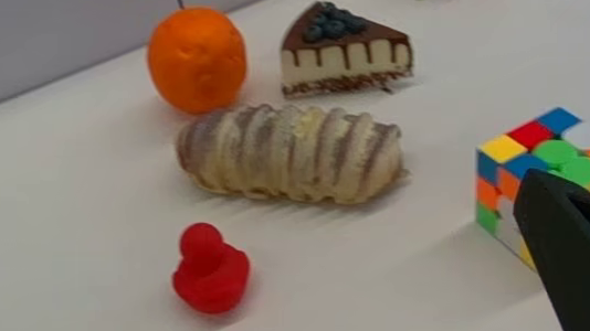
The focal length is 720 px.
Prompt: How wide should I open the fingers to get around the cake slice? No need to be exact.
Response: 6 cm

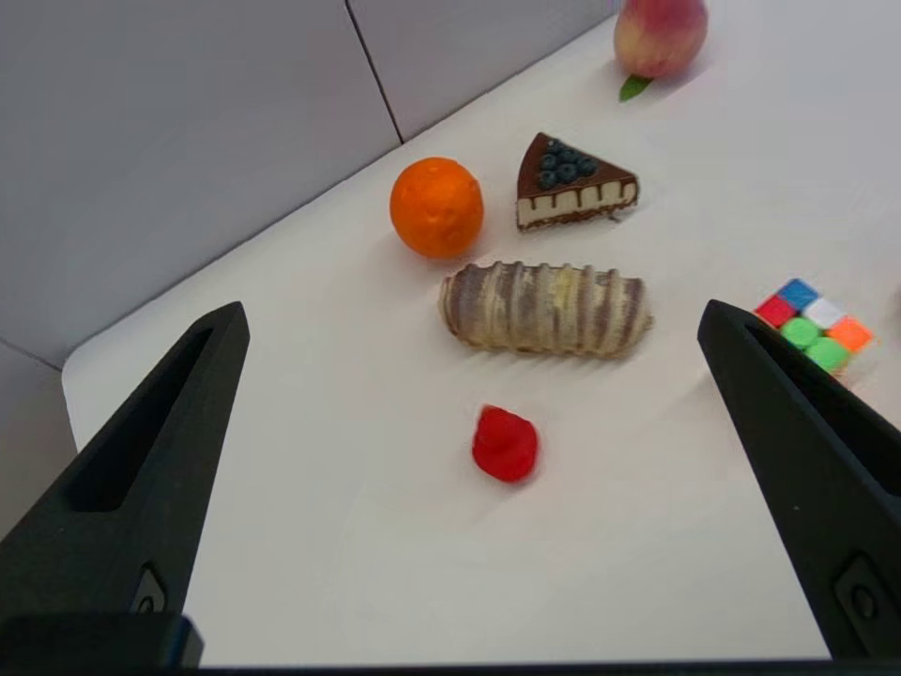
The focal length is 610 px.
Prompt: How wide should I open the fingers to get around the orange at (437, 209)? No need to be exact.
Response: 7 cm

